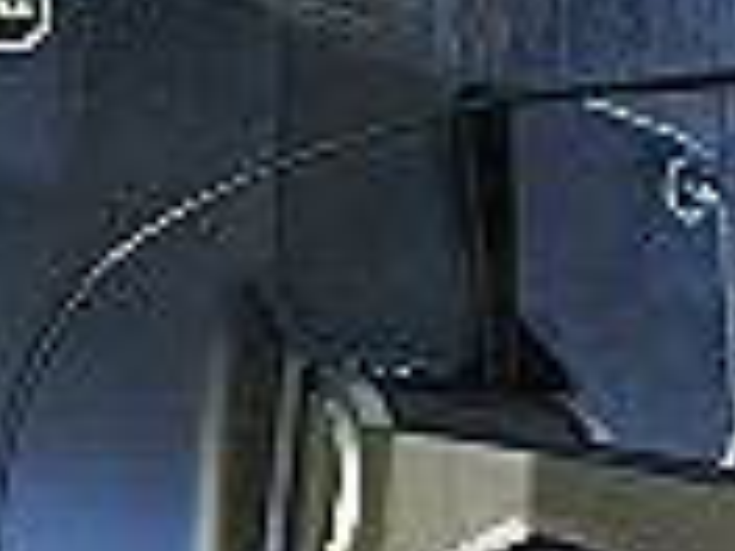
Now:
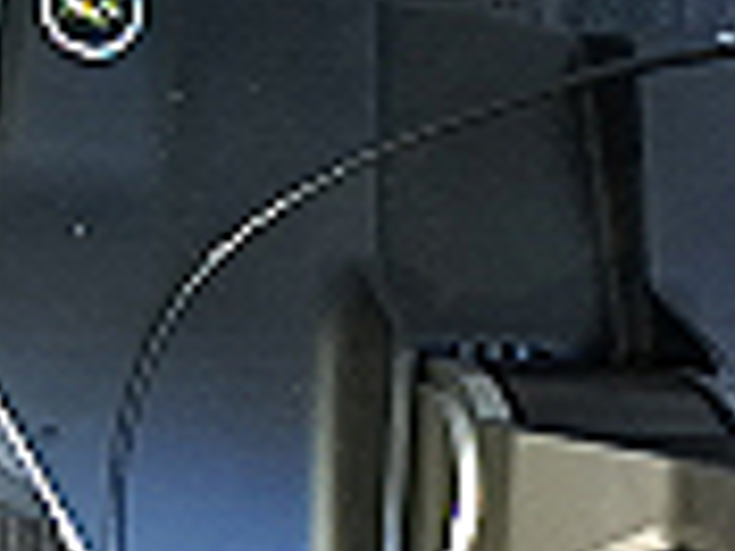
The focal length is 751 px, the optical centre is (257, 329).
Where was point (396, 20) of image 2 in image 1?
[300, 52]
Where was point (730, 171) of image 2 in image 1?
[589, 217]
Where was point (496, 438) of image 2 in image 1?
[379, 446]
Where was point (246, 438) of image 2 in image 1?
[134, 440]
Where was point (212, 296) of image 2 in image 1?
[109, 295]
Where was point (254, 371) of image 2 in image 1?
[146, 374]
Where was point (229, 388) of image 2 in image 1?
[120, 389]
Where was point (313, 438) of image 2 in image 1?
[201, 442]
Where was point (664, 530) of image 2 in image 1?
[525, 519]
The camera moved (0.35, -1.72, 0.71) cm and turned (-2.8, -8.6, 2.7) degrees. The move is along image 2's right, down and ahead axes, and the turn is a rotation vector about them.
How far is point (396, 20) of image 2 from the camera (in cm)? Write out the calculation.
Same point in image 1: (300, 52)
Lens distortion: small
Without the rotation = (300, 52) rotated by (2.8, 8.6, -2.7) degrees = (402, -1)
Parallax in y = -1 − 20 = -21 px
Pixels from centre = -1 − 329 = -330 px
Depth = (focal length × move down − pixels from centre × move ahead) ÷ parallax = (751 × (-1.72) − (-330) × 0.71) ÷ (-21) = (-1291.72 − (-234.3)) ÷ (-21) = -1057.42 ÷ (-21) = 50.4 cm
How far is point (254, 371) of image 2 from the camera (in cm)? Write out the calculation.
Same point in image 1: (146, 374)
Lens distortion: small
Without the rotation = (146, 374) rotated by (2.8, 8.6, -2.7) degrees = (261, 339)
Parallax in y = 339 − 371 = -32 px
Pixels from centre = 339 − 329 = 10 px
Depth = (focal length × move down − pixels from centre × move ahead) ÷ parallax = (751 × (-1.72) − 10 × 0.71) ÷ (-32) = (-1291.72 − 7.1) ÷ (-32) = -1298.82 ÷ (-32) = 40.6 cm
